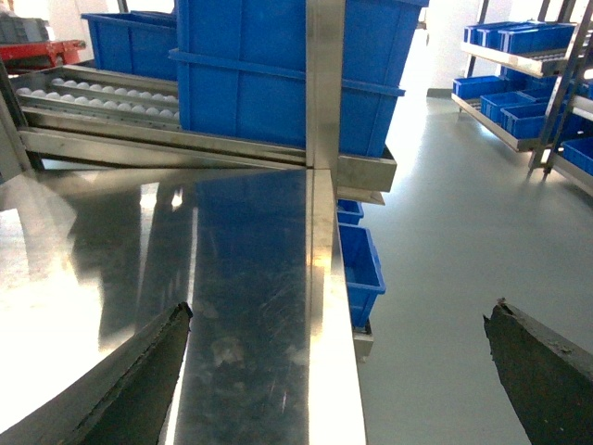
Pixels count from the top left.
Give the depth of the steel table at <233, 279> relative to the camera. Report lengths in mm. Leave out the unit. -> 446
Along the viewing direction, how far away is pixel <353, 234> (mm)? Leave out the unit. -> 1319
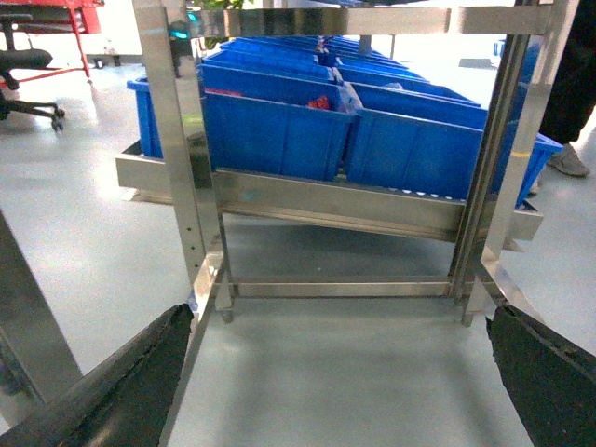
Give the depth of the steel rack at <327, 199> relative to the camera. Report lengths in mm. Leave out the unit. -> 839
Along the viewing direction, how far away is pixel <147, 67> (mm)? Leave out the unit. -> 628
